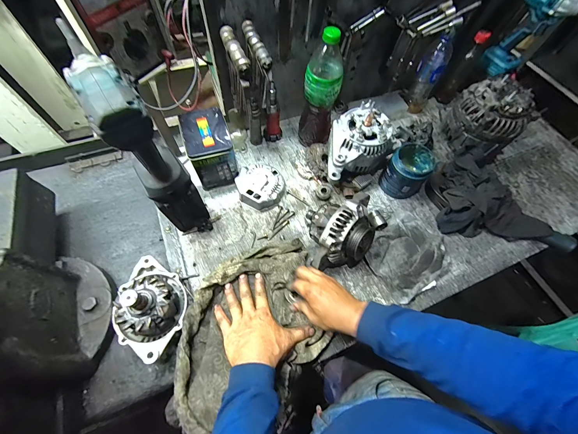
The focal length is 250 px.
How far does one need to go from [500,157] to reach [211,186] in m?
0.78

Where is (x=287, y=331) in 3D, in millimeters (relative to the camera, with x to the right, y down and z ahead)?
(-3, 201, 442)

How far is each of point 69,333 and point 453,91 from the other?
43.28 inches

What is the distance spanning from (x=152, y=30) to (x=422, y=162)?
1.948ft

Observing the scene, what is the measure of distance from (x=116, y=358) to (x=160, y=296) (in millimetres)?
163

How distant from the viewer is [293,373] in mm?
432

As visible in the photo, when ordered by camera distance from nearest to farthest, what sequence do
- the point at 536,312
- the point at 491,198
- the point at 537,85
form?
the point at 491,198, the point at 537,85, the point at 536,312

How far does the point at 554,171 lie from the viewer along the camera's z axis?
0.69m

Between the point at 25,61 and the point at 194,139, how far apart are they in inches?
28.57

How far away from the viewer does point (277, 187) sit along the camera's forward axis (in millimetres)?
589

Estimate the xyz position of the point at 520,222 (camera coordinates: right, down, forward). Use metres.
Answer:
(0.539, 0.013, 0.586)

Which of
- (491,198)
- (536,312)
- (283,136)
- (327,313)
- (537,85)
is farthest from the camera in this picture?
(536,312)

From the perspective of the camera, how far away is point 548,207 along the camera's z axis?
0.64 metres

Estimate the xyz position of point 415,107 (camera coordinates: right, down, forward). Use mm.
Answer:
(385, -334, 767)

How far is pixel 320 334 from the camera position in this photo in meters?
0.47

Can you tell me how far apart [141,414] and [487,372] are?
129.6 centimetres

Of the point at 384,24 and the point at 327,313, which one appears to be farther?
the point at 384,24

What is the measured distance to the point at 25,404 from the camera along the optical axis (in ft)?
1.14

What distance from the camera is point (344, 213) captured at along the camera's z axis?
18.20 inches

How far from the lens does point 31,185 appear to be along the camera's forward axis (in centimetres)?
49.9

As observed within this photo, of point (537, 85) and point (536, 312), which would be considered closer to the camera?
point (537, 85)

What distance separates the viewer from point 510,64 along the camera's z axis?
2.245 feet
